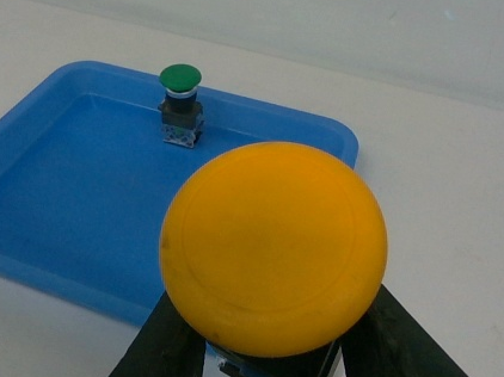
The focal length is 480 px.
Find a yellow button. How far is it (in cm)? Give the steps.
Pixel: (274, 254)
Edges: (160, 249), (386, 249)
Size in the image = 386 - 160 = 226 px
Actual size ≈ 3.5 cm
Distance from the camera = focal length · actual size / size in the image = 480 · 3.5 / 226 = 7.4 cm
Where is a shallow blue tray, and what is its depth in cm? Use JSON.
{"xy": [54, 202], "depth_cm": 40.6}
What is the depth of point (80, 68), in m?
0.51
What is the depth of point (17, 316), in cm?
32.9
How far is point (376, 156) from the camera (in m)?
0.47
